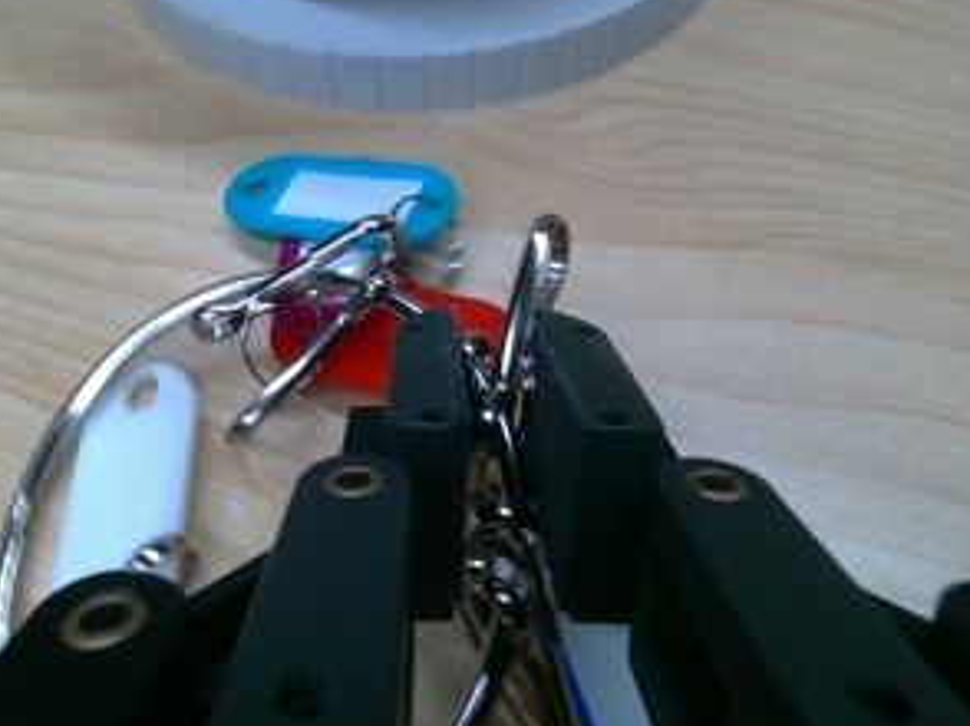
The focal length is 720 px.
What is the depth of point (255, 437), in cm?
12.5
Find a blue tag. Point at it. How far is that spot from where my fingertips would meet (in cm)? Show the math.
Where the fingertips would meet: at (491, 388), depth ≈ 11.2 cm
Blue tag: at (298, 196), depth ≈ 13.9 cm
Ahead = object depth - fingertip depth = 13.9 - 11.2 = 2.7 cm
Right of the fingertips ≈ -3.5 cm
Down from the fingertips ≈ -3.5 cm
Straight-line distance = √(ahead² + right² + down²) = √(2.7² + (-3.5)² + (-3.5)²) = 5.6 cm
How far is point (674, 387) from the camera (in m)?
0.127
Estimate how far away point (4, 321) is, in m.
0.138
